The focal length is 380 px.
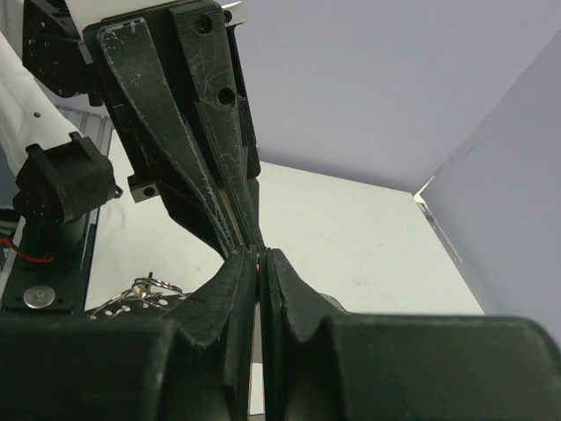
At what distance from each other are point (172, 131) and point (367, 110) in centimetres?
67.1

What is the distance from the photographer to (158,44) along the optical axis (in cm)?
16.4

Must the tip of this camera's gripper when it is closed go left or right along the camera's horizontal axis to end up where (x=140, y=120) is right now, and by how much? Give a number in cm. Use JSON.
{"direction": "left", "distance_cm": 5.1}

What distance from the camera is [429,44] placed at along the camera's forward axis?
2.264 ft

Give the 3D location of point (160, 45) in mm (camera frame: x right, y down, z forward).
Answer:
(-53, -73, 164)

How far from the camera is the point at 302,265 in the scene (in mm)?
625

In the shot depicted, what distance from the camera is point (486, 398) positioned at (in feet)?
0.10

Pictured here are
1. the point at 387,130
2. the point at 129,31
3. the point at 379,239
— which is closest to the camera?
the point at 129,31

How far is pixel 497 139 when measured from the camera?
81.7 cm

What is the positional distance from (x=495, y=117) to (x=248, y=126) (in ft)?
2.63

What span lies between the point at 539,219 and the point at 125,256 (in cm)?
72.5

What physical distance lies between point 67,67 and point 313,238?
1.618 feet

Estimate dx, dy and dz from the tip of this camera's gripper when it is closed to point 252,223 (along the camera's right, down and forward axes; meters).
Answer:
(-0.003, -0.013, 0.014)

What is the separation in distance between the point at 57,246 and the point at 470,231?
2.622ft

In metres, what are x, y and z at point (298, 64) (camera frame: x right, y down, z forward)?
(0.031, -0.255, 0.666)

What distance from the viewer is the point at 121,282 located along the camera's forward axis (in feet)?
1.52

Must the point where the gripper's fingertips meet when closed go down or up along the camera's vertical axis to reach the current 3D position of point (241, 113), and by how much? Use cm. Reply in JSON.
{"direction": "up", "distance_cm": 6.6}

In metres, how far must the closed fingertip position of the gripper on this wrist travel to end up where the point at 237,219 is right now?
0.02

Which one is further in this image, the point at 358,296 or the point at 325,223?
the point at 325,223

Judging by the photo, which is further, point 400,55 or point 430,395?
point 400,55

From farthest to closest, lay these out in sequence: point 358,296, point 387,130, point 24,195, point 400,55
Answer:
point 387,130 → point 400,55 → point 358,296 → point 24,195

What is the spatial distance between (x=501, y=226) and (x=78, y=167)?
2.548 feet

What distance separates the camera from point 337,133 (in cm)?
79.9

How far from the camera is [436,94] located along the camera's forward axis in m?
0.78

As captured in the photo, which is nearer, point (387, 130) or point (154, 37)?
point (154, 37)

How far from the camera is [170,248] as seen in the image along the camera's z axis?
0.53 meters

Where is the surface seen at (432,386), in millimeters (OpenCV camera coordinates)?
(12, 14, 31)
